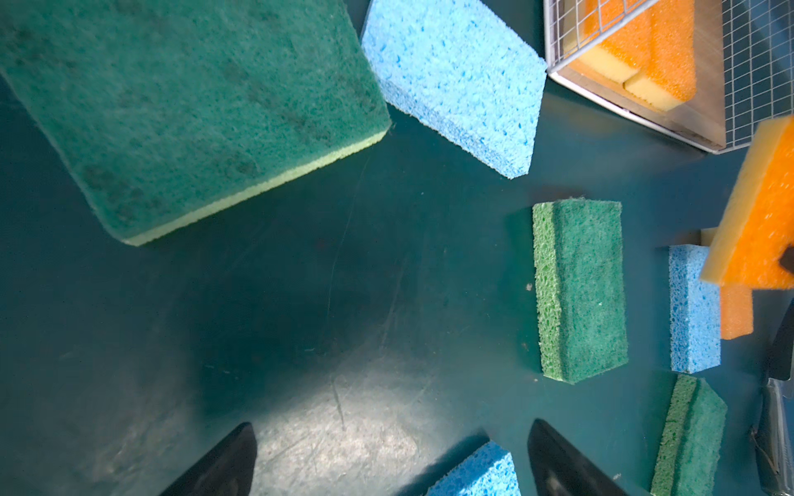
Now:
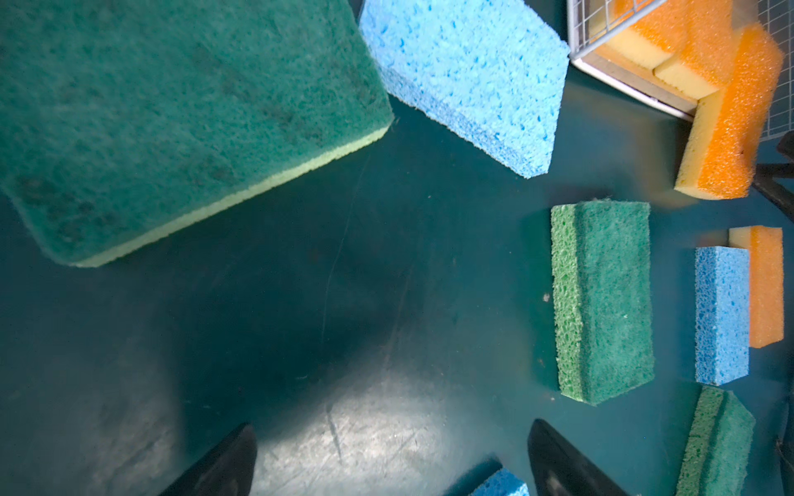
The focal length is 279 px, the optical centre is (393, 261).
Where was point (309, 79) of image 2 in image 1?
[320, 89]
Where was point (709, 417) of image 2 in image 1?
[683, 403]
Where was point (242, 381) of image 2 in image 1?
[257, 351]
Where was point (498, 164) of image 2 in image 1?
[484, 166]
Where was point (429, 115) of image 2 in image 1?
[422, 122]
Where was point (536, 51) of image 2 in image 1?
[517, 66]
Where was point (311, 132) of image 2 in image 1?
[321, 134]
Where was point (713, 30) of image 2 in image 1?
[674, 49]
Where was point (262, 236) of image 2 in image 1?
[276, 224]
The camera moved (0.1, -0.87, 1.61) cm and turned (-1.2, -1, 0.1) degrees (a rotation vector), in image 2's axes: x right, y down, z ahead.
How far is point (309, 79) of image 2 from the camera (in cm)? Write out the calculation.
Match in image 1: (320, 89)
Lens distortion: small, but non-square pixels can throw off triangulation
Depth by eye ≈ 9.6 cm
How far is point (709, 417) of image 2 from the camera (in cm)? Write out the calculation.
Match in image 1: (683, 403)
Lens distortion: small, but non-square pixels can throw off triangulation
Depth by eye ≈ 24.5 cm
